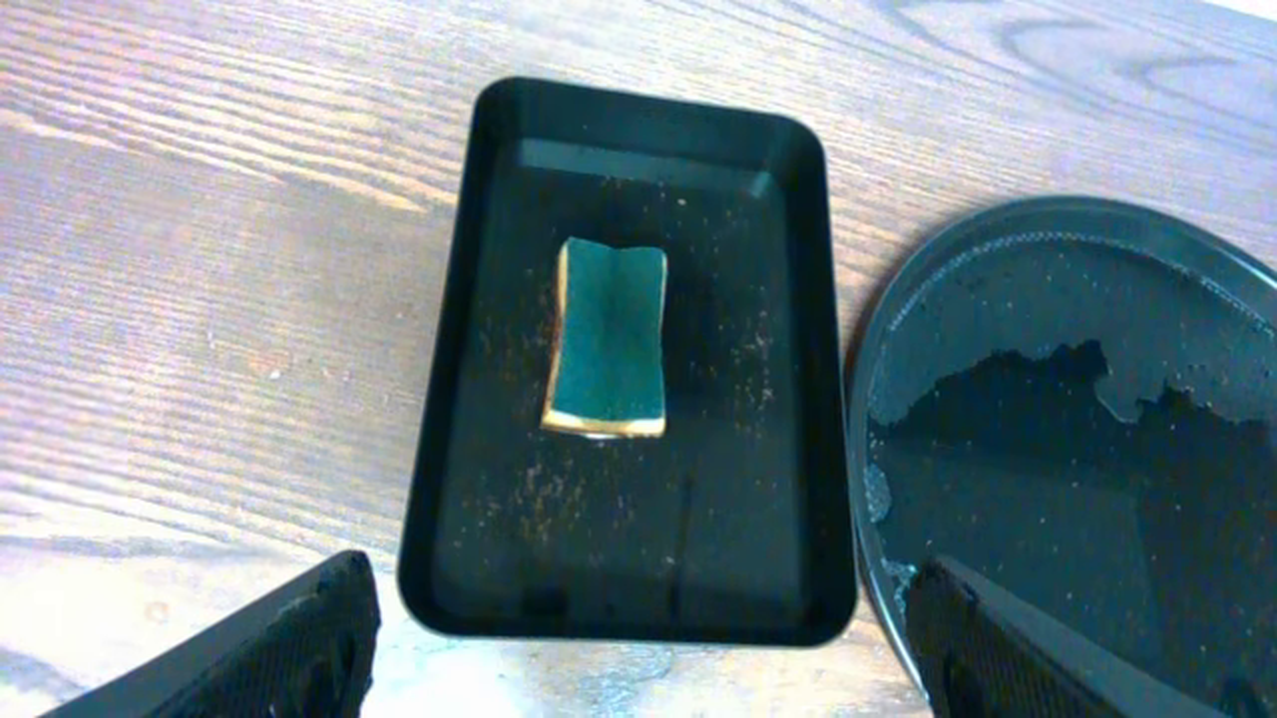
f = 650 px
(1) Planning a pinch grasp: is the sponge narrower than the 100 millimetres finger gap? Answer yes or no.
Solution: yes
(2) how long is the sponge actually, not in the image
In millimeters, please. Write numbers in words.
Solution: ninety-one millimetres
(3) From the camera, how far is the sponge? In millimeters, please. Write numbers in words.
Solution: two hundred ninety-one millimetres
